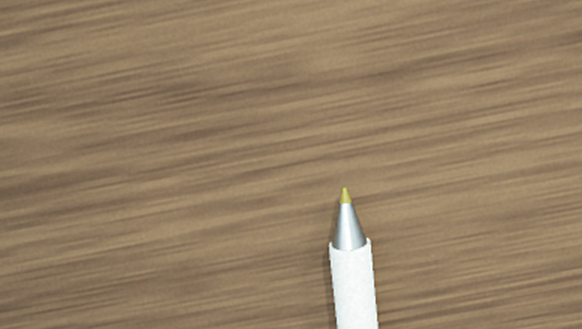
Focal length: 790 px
(1) Give me the depth of the point at <558, 151>. Give it in cm. Leave out the unit.
Solution: 17.0
(2) does the camera sit more than 10 cm from the point at <142, 165>
Solution: yep
(3) Estimate the camera's range to the point at <323, 237>. Give it in cm. Leave out the unit.
Solution: 18.4
(4) What distance separates the point at <401, 226> from the camera (cm)? Leave out the unit.
Solution: 18.1
(5) Determine the distance from the point at <250, 235> to the point at <558, 151>. Give it in cm. Leave out the unit.
Solution: 7.3
(6) Given 30 cm, is the point at <250, 235> nearer the camera than that?
Solution: yep
(7) distance the point at <323, 237> and the point at <401, 226>
Give it in cm. Leave out the unit.
Solution: 1.8
